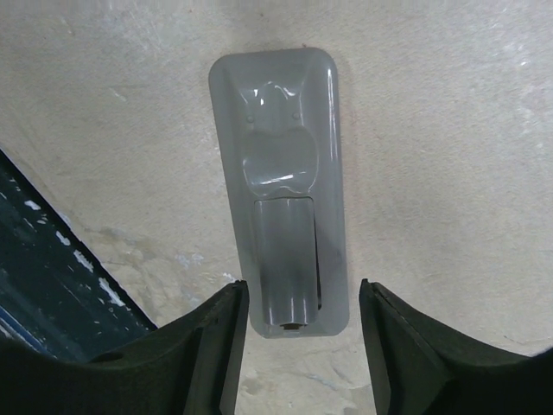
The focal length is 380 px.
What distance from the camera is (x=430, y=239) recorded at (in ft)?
0.577

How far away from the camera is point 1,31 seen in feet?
0.524

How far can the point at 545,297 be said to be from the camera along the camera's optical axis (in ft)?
0.598

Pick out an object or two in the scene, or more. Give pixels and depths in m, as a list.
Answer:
- remote control (286,173): 0.147 m

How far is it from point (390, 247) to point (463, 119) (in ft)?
0.221

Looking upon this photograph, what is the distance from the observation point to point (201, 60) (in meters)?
0.155

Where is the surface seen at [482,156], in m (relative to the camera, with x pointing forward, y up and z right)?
(0.158, 0.022, 0.091)

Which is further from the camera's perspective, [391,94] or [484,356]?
[391,94]

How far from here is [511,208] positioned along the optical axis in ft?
0.543

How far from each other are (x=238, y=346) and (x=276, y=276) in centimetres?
4.9

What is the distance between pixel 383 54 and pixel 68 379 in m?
0.146

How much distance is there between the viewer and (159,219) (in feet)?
0.611

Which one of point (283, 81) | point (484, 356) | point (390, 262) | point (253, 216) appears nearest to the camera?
point (484, 356)

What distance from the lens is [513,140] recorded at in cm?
15.4

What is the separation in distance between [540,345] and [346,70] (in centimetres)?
18.3

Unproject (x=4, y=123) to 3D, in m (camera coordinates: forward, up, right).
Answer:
(0.175, 0.037, -0.119)

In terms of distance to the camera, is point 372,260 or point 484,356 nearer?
point 484,356

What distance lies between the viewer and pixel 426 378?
6.2 centimetres
